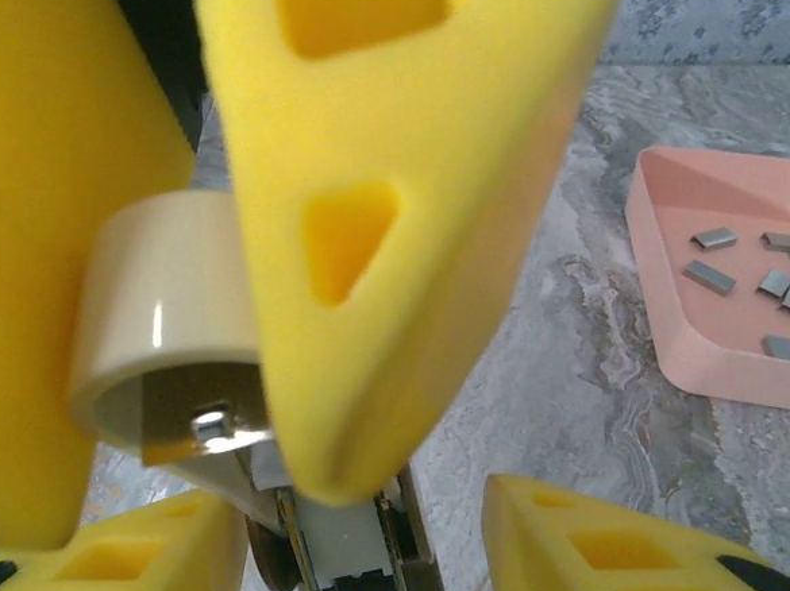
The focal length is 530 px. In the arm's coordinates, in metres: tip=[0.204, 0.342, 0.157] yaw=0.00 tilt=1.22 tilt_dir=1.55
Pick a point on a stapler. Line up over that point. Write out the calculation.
Stapler: at (345, 564)
Spot straight below the gripper: below the image
Gap right in the image ≈ -0.004 m
Gap up in the image ≈ -0.010 m, ignoring height (the point only appears above the landing spot because of the viewpoint)
Image right, in the arm's axes = (cos(yaw), sin(yaw)) = (cos(0.00), sin(0.00)) = (1.000, 0.000)
Image up, in the arm's axes = (-sin(yaw), cos(yaw)) = (0.000, 1.000)
Move = gap right × image right + gap up × image up = -0.004 × (1.000, 0.000) + (-0.010) × (0.000, 1.000) = (-0.004, -0.010) m
New position = tip + move = (0.204, 0.342) + (-0.004, -0.010) = (0.200, 0.332) m
Length of the move = √((-0.004)² + (-0.010)²) = 0.011 m
Lined up to begin with (within 0.02 m)? 0.011 < 0.02, so yes
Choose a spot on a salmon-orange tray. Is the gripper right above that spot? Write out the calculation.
Salmon-orange tray: at (696, 344)
Spot straight below the gripper: below the image
Gap right in the image ≈ 0.162 m
Gap up in the image ≈ 0.118 m
Image right, in the arm's axes = (cos(yaw), sin(yaw)) = (cos(0.00), sin(0.00)) = (1.000, 0.000)
Image up, in the arm's axes = (-sin(yaw), cos(yaw)) = (0.000, 1.000)
Move = gap right × image right + gap up × image up = 0.162 × (1.000, 0.000) + 0.118 × (0.000, 1.000) = (0.162, 0.118) m
New position = tip + move = (0.204, 0.342) + (0.162, 0.118) = (0.366, 0.460) m
Length of the move = √(0.162² + 0.118²) = 0.200 m
Lined up (within 0.02 m)? 0.200 ≥ 0.02, so no
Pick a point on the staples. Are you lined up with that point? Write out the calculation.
Staples: at (713, 236)
Spot straight below the gripper: below the image
Gap right in the image ≈ 0.242 m
Gap up in the image ≈ 0.235 m
Image right, in the arm's axes = (cos(yaw), sin(yaw)) = (cos(0.00), sin(0.00)) = (1.000, 0.000)
Image up, in the arm's axes = (-sin(yaw), cos(yaw)) = (0.000, 1.000)
Move = gap right × image right + gap up × image up = 0.242 × (1.000, 0.000) + 0.235 × (0.000, 1.000) = (0.242, 0.235) m
New position = tip + move = (0.204, 0.342) + (0.242, 0.235) = (0.446, 0.577) m
Length of the move = √(0.242² + 0.235²) = 0.337 m
Lined up (within 0.02 m)? 0.337 ≥ 0.02, so no
